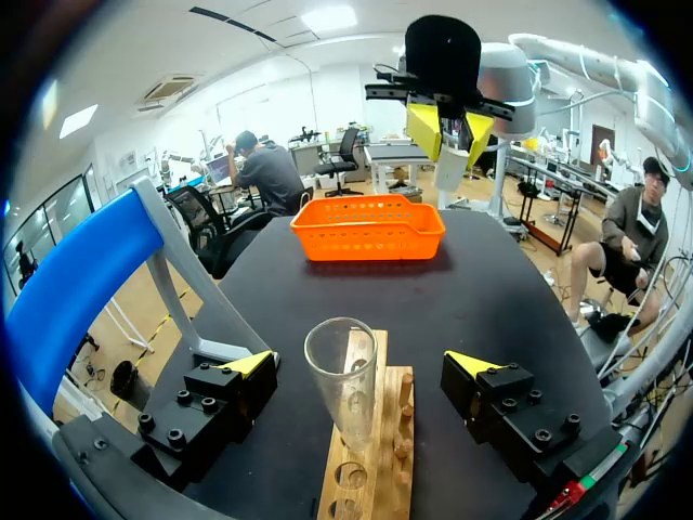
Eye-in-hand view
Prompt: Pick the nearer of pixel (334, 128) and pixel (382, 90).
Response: Pixel (382, 90).

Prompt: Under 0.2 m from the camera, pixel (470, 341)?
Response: No.

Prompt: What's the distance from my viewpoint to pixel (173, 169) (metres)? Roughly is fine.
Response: 2.1 m.

